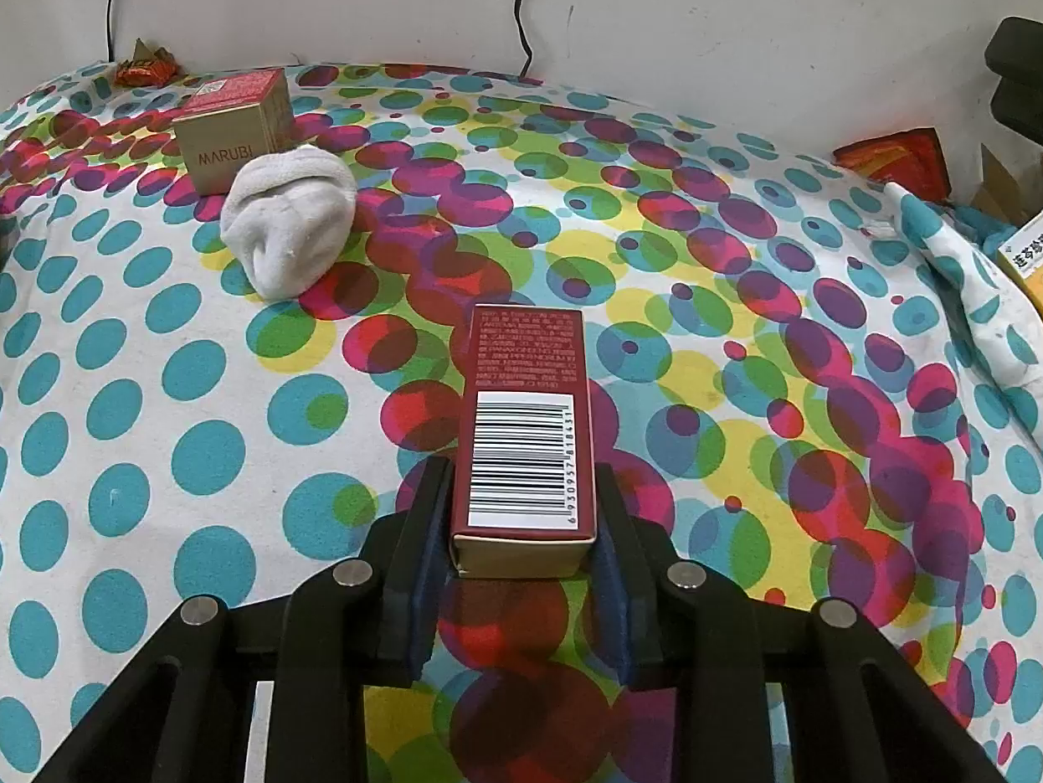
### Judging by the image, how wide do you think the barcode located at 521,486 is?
2 centimeters

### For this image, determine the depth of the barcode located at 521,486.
10 centimeters

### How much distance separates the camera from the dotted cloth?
13 centimeters

